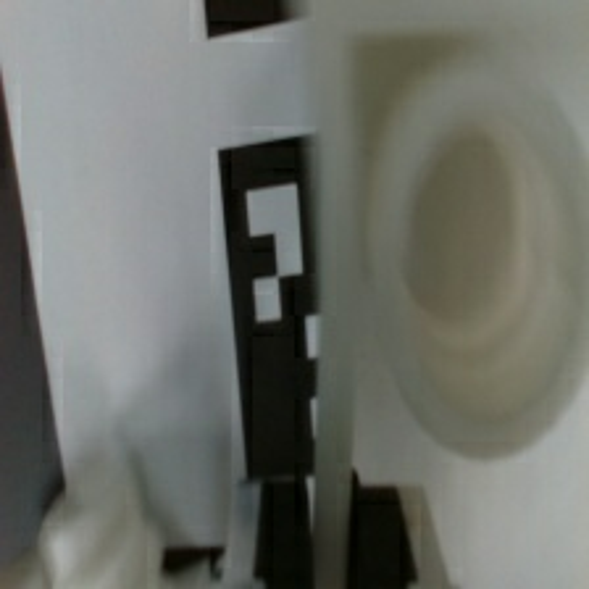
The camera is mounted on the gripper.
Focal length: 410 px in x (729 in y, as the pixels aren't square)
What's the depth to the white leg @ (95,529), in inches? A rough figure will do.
3
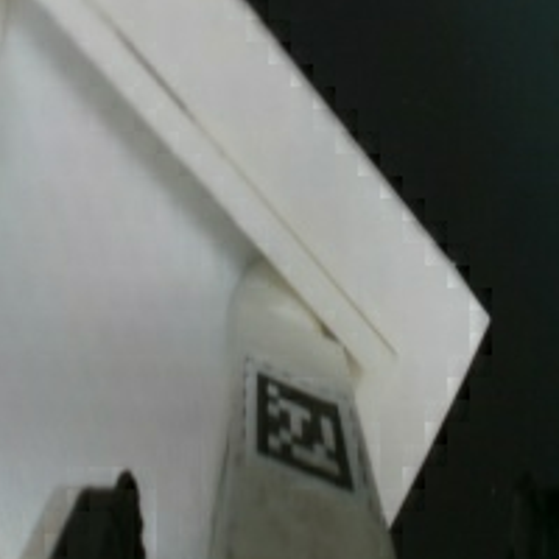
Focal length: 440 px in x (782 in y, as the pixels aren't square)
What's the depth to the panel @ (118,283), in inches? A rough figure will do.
6
